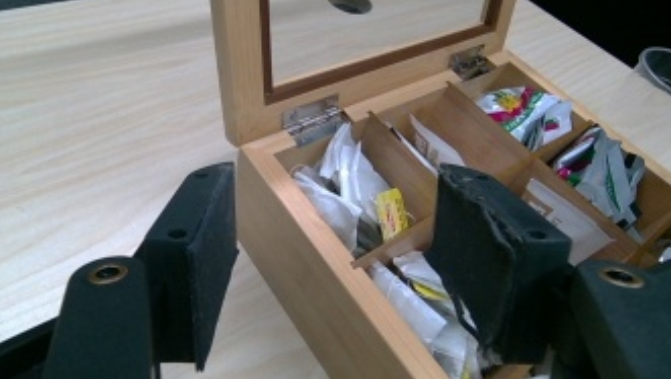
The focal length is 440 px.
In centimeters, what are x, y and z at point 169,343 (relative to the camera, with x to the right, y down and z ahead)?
(-3.0, 2.7, 7.7)

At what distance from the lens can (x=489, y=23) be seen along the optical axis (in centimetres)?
31.4

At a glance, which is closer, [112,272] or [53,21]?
[112,272]

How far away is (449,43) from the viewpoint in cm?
29.1

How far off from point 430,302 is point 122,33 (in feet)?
1.071

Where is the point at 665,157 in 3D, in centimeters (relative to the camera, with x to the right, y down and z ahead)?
(30.2, -3.0, 42.6)

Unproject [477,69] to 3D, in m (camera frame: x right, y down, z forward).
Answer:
(0.098, -0.084, 0.313)

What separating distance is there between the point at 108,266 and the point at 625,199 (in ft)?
0.872

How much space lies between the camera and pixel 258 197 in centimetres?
21.8

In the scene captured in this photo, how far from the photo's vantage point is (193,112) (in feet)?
1.047

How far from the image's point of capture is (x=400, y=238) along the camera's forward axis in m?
0.207

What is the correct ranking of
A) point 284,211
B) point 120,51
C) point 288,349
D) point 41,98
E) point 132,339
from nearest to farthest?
point 132,339, point 284,211, point 288,349, point 41,98, point 120,51

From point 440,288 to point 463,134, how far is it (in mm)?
122

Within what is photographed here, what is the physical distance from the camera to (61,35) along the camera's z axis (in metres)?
0.336

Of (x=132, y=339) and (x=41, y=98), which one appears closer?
(x=132, y=339)

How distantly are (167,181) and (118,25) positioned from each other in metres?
0.177

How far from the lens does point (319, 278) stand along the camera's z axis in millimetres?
198

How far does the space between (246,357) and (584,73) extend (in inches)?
18.14

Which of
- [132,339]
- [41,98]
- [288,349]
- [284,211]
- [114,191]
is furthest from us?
[41,98]

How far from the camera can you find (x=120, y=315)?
0.059 m

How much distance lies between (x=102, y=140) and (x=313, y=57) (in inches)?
6.26

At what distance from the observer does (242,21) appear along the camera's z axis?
0.183 meters
